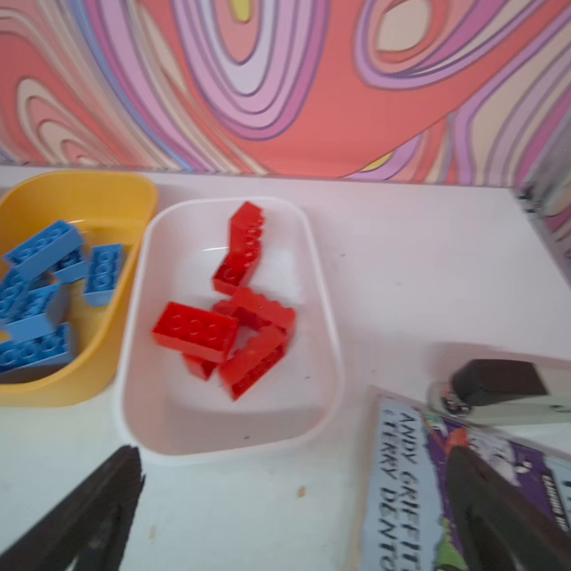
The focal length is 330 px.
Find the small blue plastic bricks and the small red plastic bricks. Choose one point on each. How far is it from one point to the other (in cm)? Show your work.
Small blue plastic bricks: at (35, 300), depth ≈ 31.4 cm
Small red plastic bricks: at (221, 322), depth ≈ 27.6 cm
Offset in the image plane ≈ 18.5 cm
Depth offset = 31.4 - 27.6 = 3.8 cm
Distance = √(offset in the image plane² + depth offset²) = √(18.5² + 3.8²) = 18.9 cm
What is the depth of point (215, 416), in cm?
28.1
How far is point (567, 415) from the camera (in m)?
0.283
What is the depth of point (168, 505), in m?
0.245
